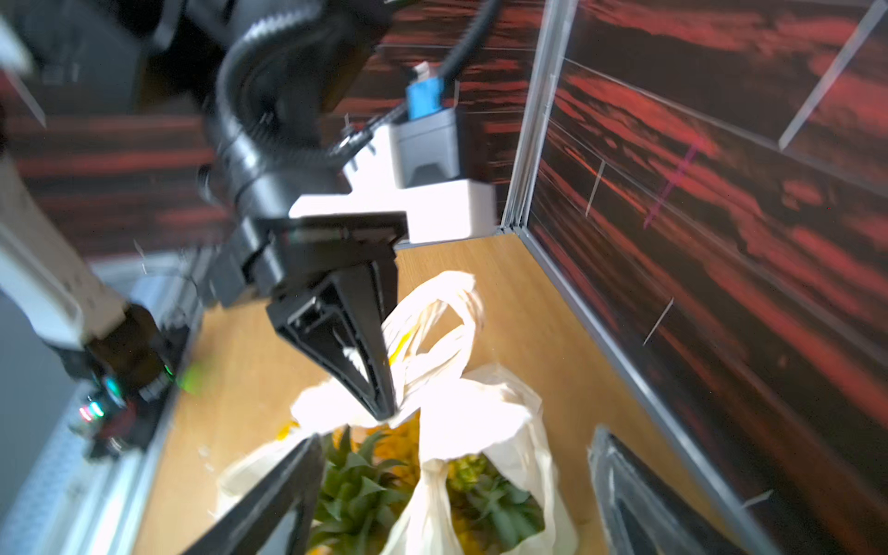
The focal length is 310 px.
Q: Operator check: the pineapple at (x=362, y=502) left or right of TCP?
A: left
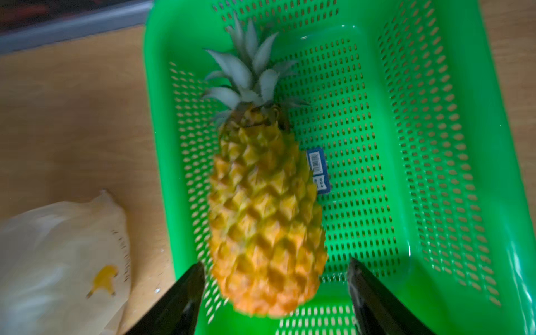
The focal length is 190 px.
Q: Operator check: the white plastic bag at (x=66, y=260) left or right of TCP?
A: left
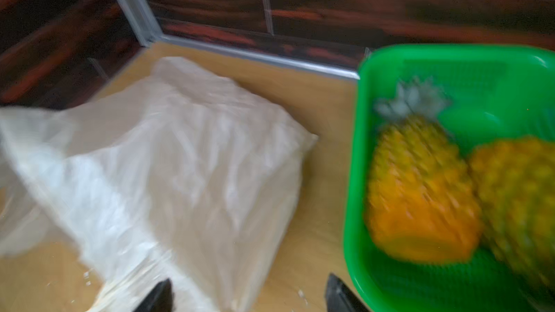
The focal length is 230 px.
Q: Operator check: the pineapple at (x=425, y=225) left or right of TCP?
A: right
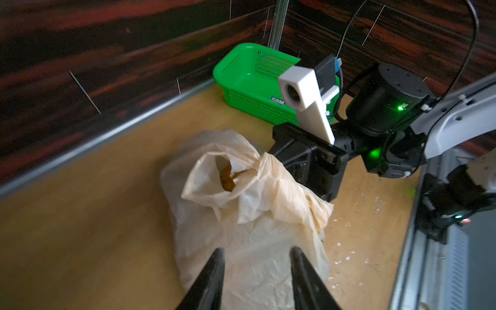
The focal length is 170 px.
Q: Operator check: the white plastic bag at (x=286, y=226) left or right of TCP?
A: right
